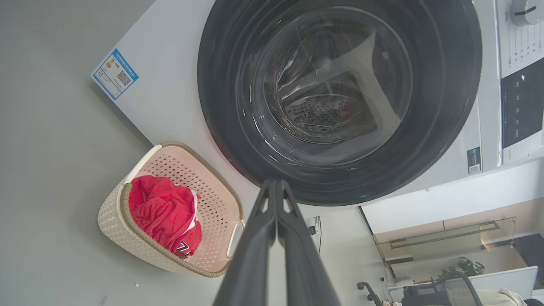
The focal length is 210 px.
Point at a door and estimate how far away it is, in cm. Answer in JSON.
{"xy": [442, 106], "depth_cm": 31.8}
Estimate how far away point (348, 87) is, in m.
0.385
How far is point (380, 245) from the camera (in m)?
3.538
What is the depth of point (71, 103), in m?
0.396
